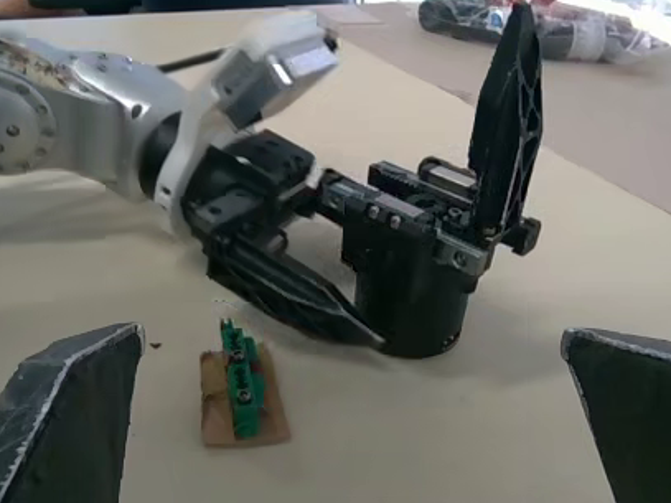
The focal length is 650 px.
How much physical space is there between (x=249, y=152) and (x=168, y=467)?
0.444 feet

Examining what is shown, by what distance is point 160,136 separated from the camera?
0.296 meters

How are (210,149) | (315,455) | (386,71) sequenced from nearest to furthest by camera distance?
(315,455) < (210,149) < (386,71)

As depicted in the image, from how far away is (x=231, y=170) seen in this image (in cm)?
27.9

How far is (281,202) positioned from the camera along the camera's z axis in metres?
0.276

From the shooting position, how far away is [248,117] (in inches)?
10.34

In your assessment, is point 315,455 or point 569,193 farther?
point 569,193

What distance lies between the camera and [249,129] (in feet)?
0.961

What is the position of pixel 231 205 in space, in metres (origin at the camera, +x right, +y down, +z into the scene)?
(-0.043, -0.019, 0.271)

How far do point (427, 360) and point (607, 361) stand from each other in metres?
0.175

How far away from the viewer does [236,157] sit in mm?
277

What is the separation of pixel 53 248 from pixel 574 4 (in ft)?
2.059

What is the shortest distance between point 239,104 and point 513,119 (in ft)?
0.344

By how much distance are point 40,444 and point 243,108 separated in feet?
0.682

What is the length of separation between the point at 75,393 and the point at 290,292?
0.185 m

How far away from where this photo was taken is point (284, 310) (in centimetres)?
26.2

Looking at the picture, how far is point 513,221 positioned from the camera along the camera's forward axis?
0.812ft

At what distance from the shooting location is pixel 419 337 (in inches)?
10.32

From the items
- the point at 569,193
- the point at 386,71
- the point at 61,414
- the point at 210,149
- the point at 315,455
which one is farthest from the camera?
the point at 386,71

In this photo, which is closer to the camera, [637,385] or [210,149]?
[637,385]

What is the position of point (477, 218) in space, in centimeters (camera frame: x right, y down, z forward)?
(5.2, -1.2, 24.1)

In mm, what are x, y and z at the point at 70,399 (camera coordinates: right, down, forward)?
(-30, 17, 72)

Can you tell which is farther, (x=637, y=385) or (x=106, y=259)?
(x=106, y=259)
